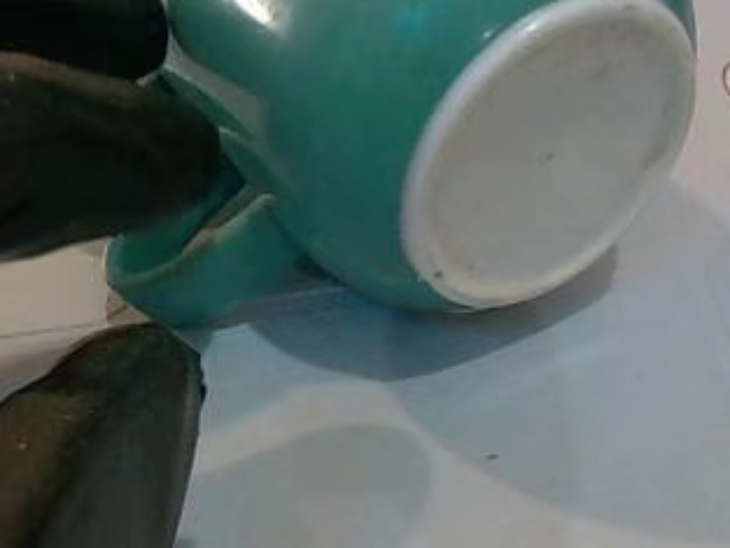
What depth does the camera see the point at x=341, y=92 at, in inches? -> 5.1 inches.
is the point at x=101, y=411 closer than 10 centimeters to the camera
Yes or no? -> Yes.
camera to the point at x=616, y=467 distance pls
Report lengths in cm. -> 14.7 centimeters.
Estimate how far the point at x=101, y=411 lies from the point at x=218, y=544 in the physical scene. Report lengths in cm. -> 6.8 centimeters.
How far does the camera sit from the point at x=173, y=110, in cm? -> 13.9 centimeters.
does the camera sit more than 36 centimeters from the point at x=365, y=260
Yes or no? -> No.
